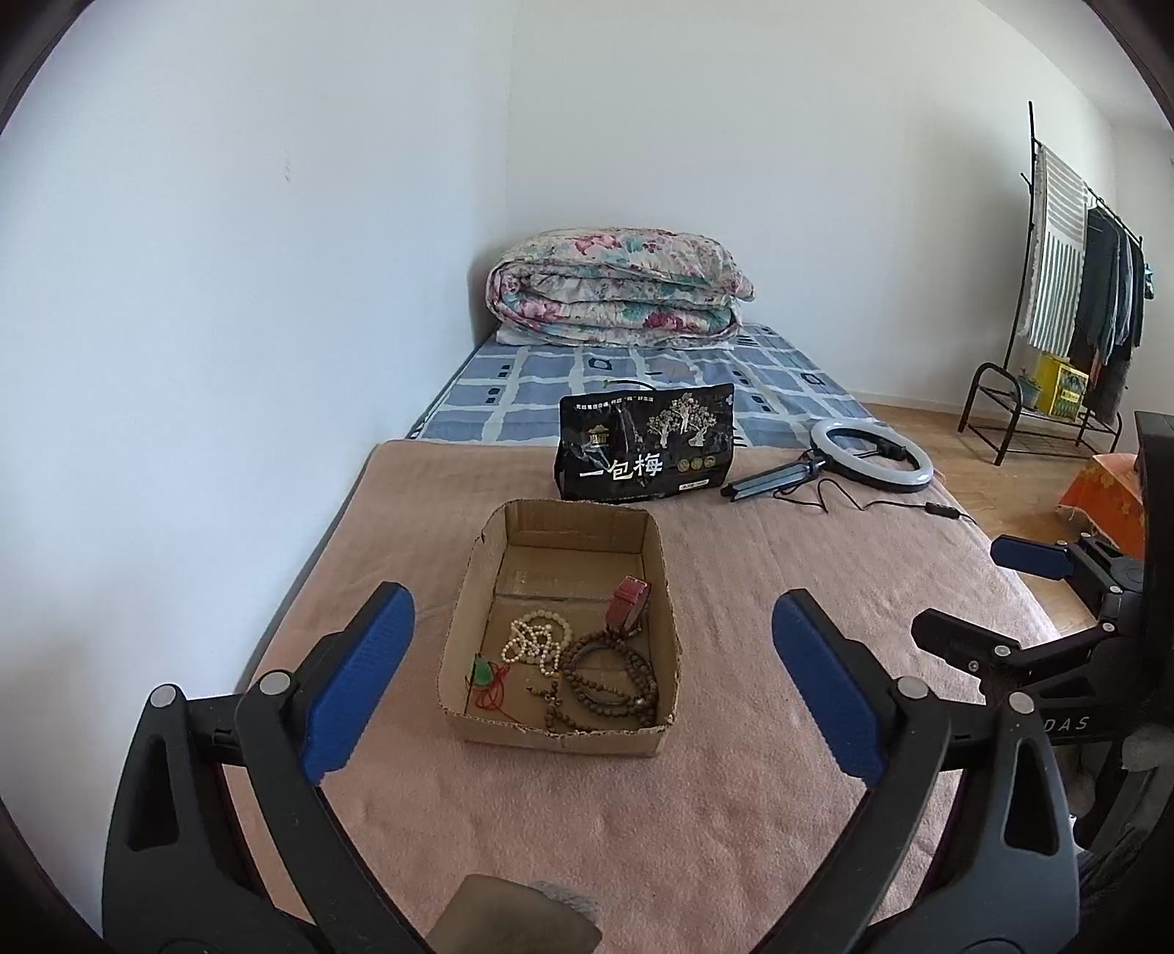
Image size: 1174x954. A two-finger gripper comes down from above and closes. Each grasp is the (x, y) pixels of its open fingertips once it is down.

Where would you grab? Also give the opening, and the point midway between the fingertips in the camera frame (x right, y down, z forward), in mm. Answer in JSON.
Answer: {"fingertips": [[588, 623], [681, 621]], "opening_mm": 83, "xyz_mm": [42, 142, 383]}

